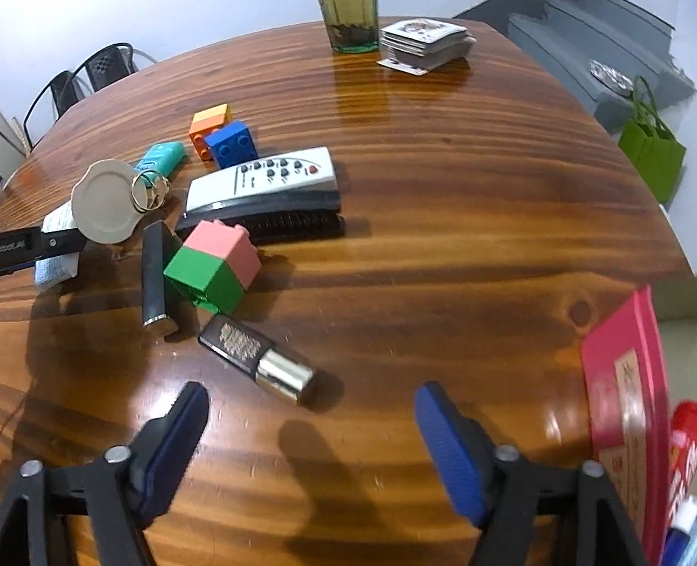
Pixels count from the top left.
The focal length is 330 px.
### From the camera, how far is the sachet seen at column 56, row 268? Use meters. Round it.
0.18

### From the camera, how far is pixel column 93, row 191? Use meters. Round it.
0.18

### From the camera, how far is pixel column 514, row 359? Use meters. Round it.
0.15

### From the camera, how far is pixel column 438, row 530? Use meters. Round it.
0.11

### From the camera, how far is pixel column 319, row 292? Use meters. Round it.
0.18

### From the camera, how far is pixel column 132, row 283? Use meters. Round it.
0.19

